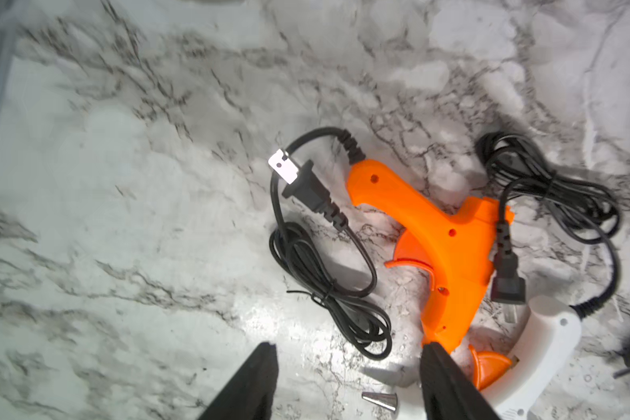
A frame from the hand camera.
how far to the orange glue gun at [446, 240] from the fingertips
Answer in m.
Approx. 0.099 metres
